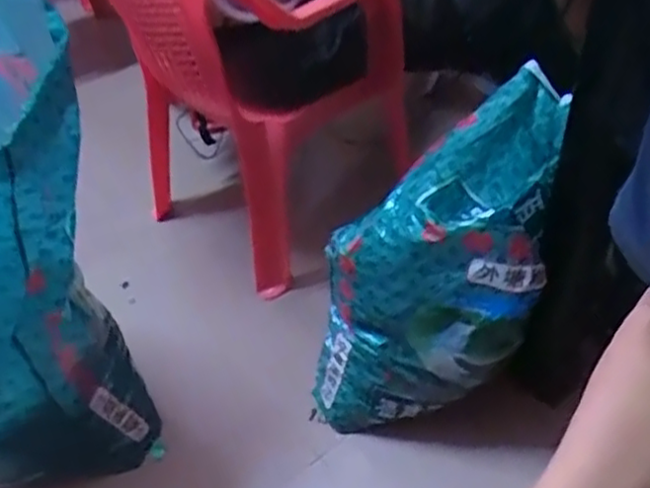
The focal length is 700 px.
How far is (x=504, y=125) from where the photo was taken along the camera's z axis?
0.887 metres

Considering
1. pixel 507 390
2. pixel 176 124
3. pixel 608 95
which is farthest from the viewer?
pixel 176 124

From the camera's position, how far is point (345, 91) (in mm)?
1172

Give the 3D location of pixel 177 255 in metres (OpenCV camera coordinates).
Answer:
(-0.273, 0.021, 1.284)

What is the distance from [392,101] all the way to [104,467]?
31.24 inches

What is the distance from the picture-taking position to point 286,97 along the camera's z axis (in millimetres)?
1039

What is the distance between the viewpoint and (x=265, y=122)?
1031 mm

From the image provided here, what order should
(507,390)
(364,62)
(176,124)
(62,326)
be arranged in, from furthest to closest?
(176,124) → (364,62) → (507,390) → (62,326)

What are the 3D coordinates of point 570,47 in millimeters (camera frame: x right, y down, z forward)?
(501, -400, 1418)

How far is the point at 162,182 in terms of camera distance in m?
1.294

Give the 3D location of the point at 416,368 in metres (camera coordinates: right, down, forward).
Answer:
(0.120, 0.164, 0.915)

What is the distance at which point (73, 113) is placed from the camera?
73.4cm

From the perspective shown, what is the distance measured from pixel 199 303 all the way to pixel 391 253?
63.6 cm

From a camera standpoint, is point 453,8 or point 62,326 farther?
point 453,8

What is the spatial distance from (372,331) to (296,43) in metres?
0.435

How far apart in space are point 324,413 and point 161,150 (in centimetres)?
55.2

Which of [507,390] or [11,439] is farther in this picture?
[507,390]

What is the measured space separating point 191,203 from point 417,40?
57.4 cm

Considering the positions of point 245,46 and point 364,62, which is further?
point 364,62

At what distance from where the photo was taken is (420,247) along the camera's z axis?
812 mm

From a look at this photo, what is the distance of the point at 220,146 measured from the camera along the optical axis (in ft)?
4.932

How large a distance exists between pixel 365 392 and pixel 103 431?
1.191ft

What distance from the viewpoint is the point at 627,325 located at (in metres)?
0.444
